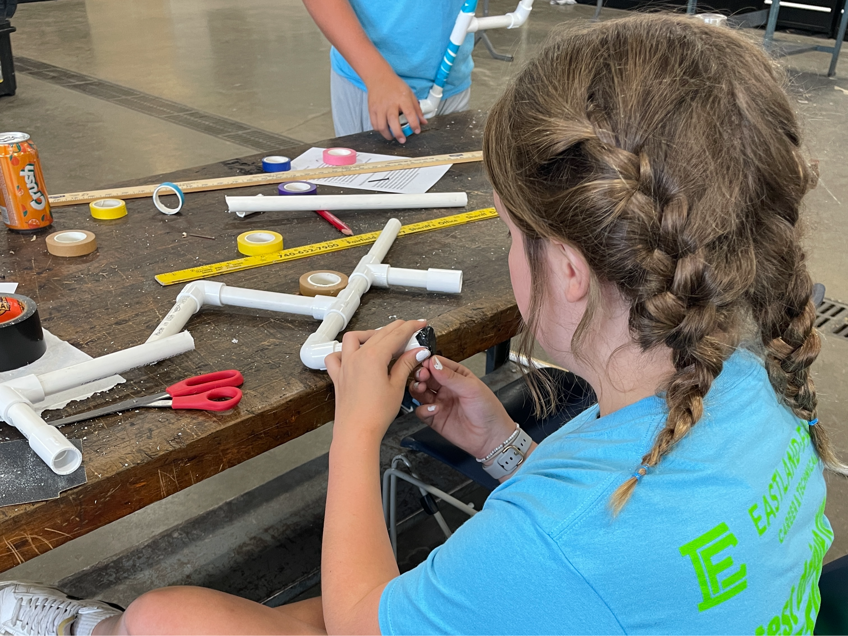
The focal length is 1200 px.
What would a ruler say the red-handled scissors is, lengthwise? My estimate is 0.20 metres.
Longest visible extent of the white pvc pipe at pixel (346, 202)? Probably 0.32 metres.
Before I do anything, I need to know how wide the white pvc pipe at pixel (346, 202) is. About 0.02 metres, judging by the image.
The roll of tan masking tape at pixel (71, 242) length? Around 0.06 metres, longest side.
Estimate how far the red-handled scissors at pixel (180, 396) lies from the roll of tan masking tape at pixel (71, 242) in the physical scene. Looks like 0.35 metres.
